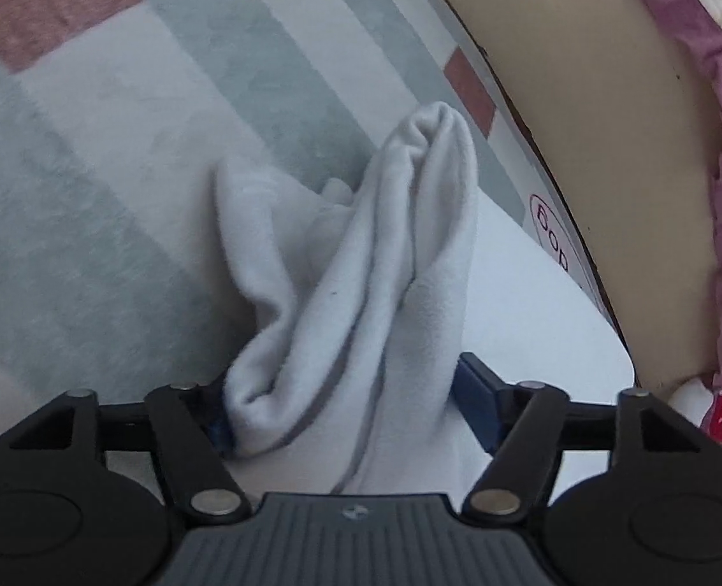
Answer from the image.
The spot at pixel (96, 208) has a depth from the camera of 0.126 m.
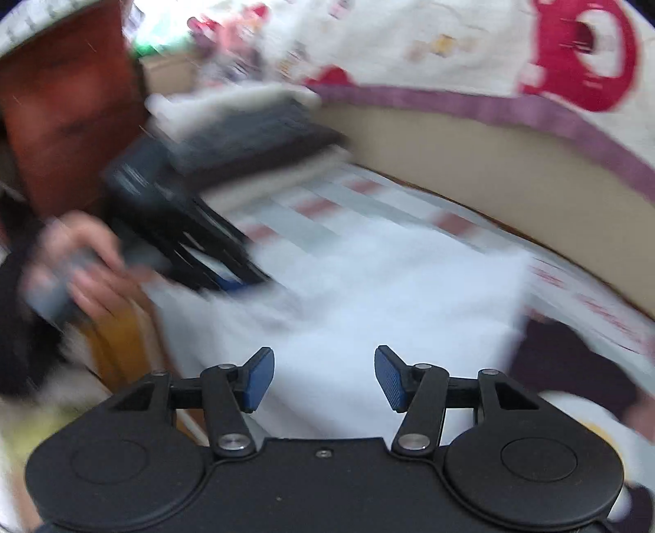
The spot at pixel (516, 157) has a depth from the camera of 0.394 m.
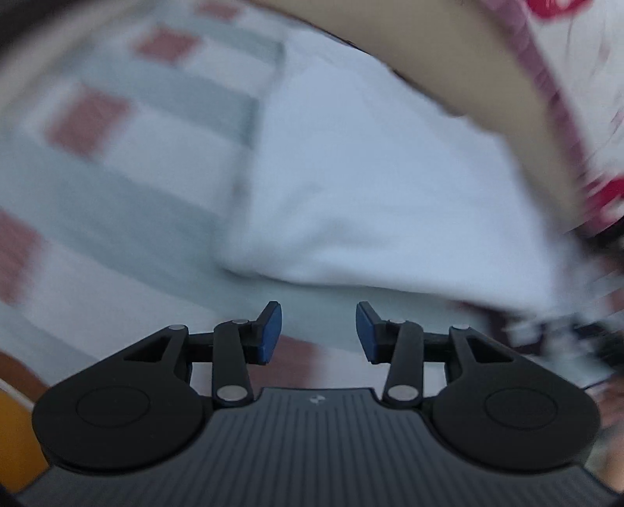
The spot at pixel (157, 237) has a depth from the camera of 0.164 m.
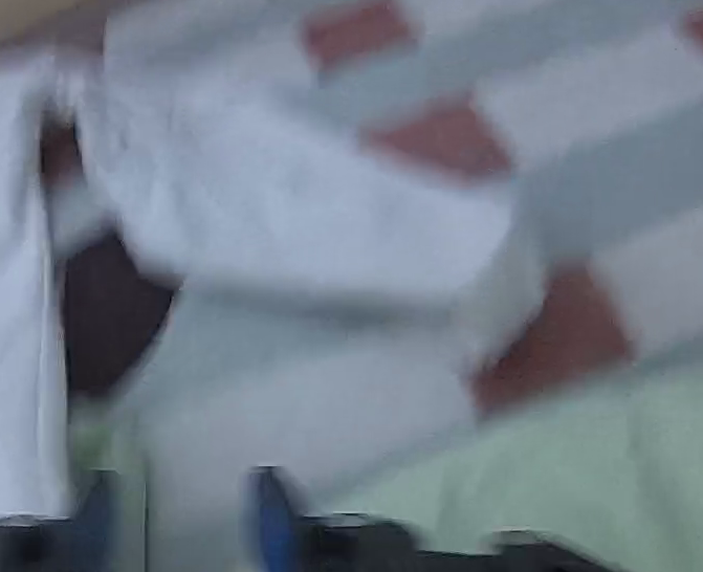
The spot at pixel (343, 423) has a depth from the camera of 0.303 m.
